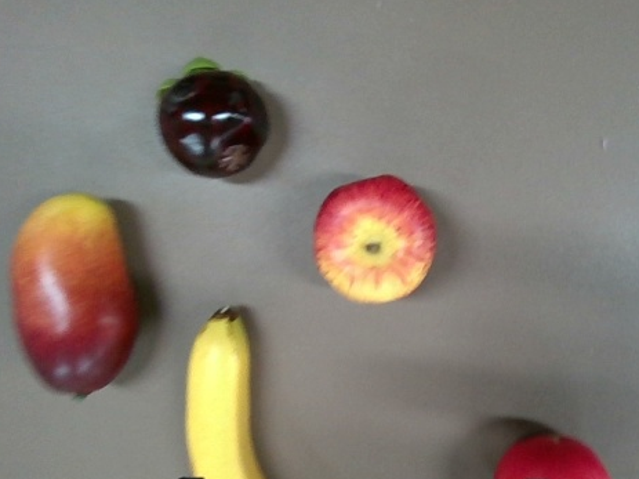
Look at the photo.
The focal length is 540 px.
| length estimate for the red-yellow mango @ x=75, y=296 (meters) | 0.112 |
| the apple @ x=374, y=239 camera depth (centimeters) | 28.3 |
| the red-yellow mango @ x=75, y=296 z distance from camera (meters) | 0.300 |
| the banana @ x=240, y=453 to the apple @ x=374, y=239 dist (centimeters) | 16.7 |
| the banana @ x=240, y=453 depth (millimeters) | 341 |
